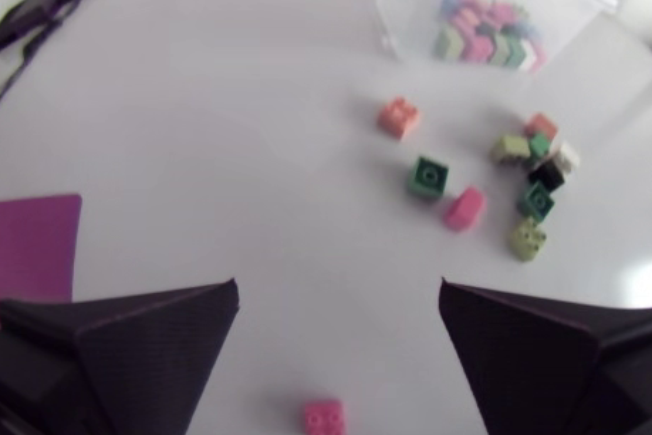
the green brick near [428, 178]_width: 3.5 centimetres.
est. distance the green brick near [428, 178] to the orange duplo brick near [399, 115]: 6.9 centimetres.
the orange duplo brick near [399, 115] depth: 30.7 centimetres.
